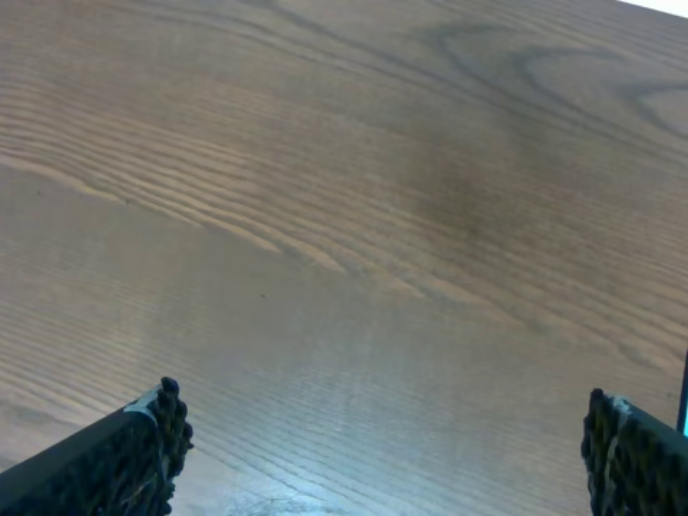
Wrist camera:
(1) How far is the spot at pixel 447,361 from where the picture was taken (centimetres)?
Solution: 38.5
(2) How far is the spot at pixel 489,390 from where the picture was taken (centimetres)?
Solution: 37.6
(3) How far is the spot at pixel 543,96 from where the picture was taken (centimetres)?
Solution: 43.1
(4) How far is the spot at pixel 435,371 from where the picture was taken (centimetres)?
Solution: 38.4
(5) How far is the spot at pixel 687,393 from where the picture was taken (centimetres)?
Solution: 35.3
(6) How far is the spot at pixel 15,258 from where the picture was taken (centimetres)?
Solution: 44.8
